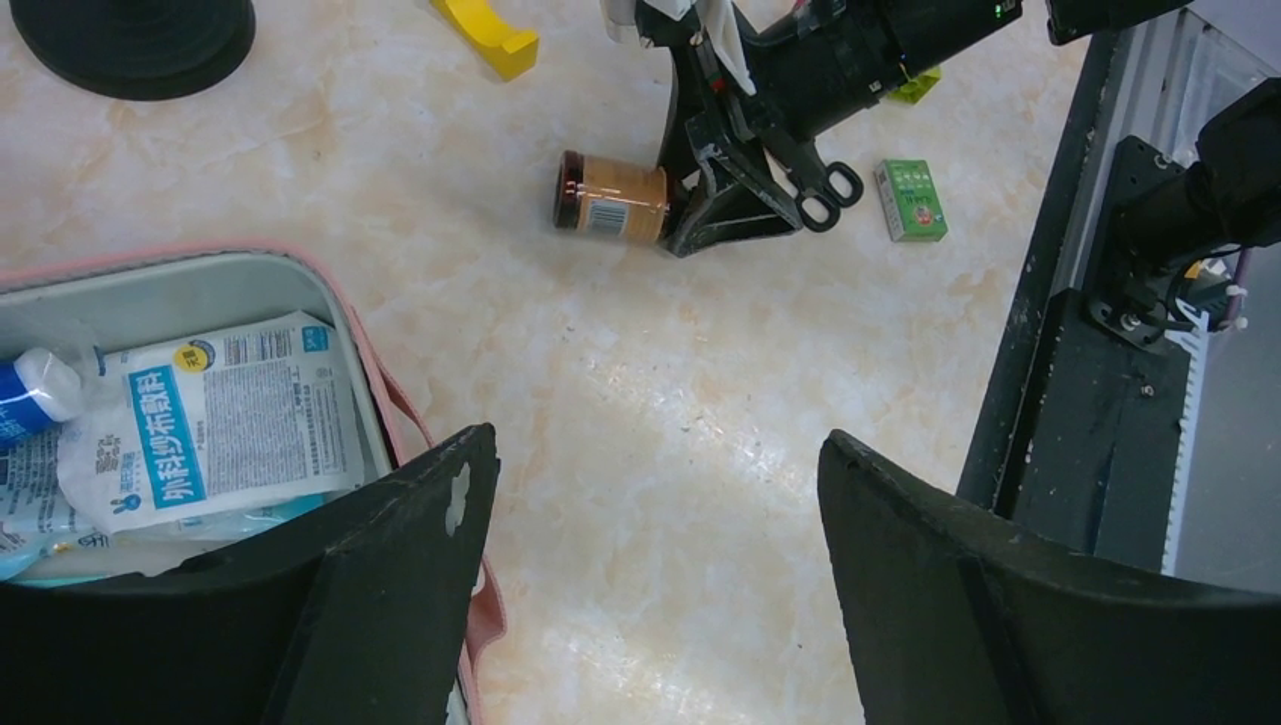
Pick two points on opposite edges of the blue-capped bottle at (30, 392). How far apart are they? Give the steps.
Real span ≈ 2.8 cm
Edges: (16, 358), (46, 427)
Span in pixels = √((46 - 16)² + (427 - 358)²) = 75 px
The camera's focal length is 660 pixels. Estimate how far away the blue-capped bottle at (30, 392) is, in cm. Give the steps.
Distance from the camera = focal length · real span / span in pixels = 660 · 2.8 / 75 = 24.6 cm
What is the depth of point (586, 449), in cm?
36.2
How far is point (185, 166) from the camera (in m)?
0.346
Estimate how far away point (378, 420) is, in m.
0.260
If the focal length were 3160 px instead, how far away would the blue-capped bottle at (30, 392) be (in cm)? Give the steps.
Distance from the camera = focal length · real span / span in pixels = 3160 · 2.8 / 75 = 118.0 cm
